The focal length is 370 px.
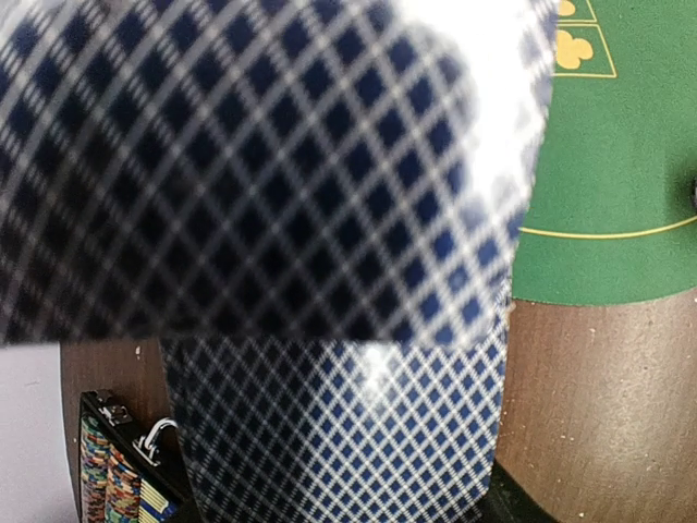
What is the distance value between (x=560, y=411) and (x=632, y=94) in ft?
0.628

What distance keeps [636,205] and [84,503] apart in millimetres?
532

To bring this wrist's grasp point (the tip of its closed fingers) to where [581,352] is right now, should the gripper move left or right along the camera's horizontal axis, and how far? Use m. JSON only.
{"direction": "right", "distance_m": 0.119}

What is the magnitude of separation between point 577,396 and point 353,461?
0.165 meters

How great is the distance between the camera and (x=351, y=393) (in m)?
0.062

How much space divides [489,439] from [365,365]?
0.101ft

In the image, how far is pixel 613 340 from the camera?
6.46 inches

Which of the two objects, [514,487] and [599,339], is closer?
[514,487]

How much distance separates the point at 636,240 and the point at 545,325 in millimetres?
71

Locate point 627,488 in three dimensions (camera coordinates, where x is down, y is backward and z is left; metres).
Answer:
(0.129, -0.151, -0.160)

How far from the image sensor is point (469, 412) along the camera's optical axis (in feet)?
0.212

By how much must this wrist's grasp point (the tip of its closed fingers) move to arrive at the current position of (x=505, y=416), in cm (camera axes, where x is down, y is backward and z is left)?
(2.8, -8.8, -8.0)

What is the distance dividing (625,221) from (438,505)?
0.590 ft

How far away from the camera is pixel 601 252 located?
16.8 cm

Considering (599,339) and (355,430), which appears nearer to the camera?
(355,430)

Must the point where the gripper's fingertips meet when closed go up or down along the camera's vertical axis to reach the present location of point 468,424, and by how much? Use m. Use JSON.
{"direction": "up", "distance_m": 0.023}

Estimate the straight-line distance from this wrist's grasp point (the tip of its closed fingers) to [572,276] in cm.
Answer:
14.7

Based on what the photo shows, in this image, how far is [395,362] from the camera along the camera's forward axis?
0.204ft

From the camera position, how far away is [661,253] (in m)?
0.155

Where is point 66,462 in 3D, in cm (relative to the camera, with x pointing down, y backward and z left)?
(26.0, -34.4, 40.0)

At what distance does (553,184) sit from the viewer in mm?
178

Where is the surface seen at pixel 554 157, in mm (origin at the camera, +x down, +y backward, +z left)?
(-64, -177, -109)

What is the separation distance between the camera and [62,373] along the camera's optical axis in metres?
0.338

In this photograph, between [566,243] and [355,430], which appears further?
[566,243]

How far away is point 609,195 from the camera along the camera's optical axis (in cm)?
16.7
